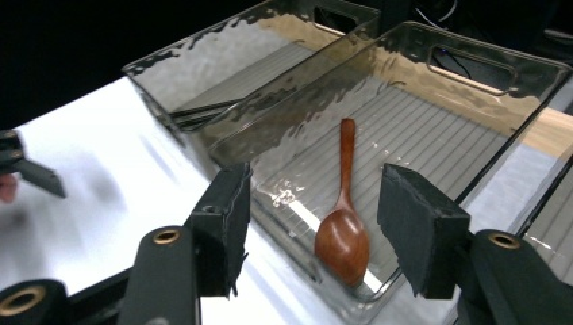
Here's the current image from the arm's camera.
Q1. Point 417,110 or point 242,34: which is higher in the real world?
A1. point 242,34

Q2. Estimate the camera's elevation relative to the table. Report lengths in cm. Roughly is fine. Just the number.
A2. 23

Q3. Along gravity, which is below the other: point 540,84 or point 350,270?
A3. point 350,270

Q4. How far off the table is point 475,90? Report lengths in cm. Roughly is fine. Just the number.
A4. 2

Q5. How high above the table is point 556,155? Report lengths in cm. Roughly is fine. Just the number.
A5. 0

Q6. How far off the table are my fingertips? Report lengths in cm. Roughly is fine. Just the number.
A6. 14

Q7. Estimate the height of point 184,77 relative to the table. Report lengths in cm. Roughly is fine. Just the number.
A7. 3

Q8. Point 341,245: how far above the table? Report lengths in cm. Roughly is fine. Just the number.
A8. 2

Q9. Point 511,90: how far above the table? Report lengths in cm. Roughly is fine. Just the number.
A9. 4

